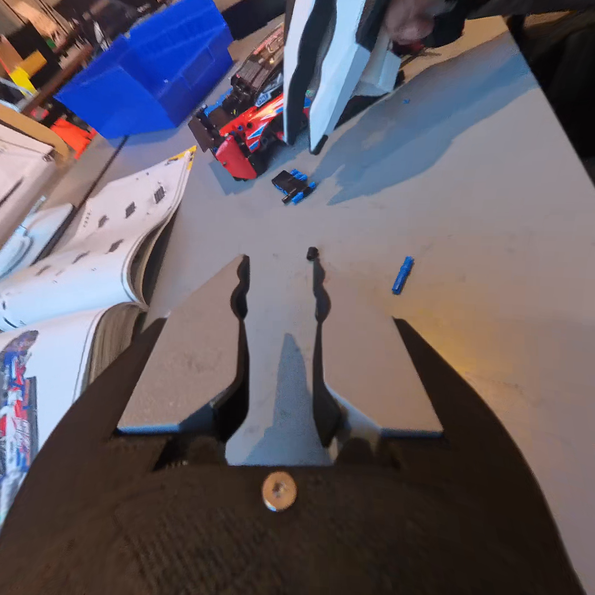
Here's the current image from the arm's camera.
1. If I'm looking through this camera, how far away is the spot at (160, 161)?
about 0.43 m
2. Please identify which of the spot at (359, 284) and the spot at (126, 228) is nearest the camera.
the spot at (359, 284)
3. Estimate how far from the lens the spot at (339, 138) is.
about 0.28 m
